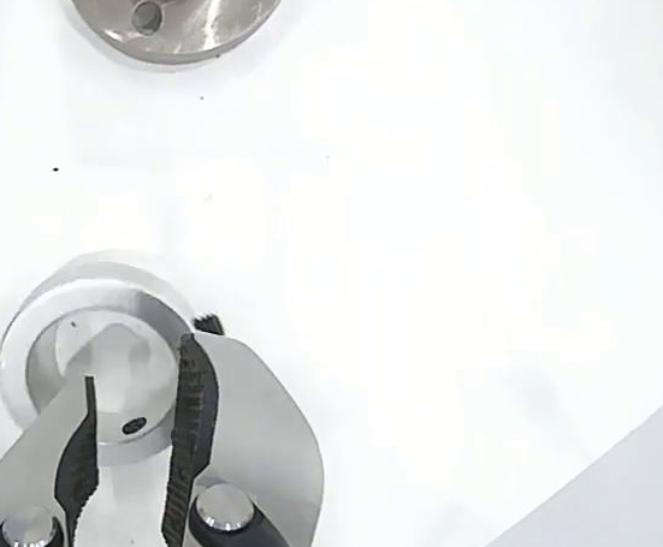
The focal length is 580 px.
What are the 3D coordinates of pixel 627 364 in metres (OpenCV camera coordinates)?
(0.074, 0.024, 0.169)

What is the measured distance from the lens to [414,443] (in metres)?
0.158

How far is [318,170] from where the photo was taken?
14.8cm

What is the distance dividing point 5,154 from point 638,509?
104.7 centimetres

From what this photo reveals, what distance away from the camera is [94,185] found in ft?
0.446

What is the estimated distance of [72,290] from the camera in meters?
0.129

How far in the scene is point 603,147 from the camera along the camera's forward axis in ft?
0.538

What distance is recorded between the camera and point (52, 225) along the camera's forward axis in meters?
0.134

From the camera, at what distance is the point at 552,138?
161 millimetres

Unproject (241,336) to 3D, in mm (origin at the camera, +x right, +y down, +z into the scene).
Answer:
(-23, 16, 146)

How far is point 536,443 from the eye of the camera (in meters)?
0.165

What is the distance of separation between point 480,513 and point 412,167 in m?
0.093

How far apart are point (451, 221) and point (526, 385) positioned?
47 mm

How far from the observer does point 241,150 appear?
0.144 m

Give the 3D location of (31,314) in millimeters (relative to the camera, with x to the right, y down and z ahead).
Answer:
(-72, 9, 127)

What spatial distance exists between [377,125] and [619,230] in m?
0.066

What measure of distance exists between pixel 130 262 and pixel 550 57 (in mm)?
111
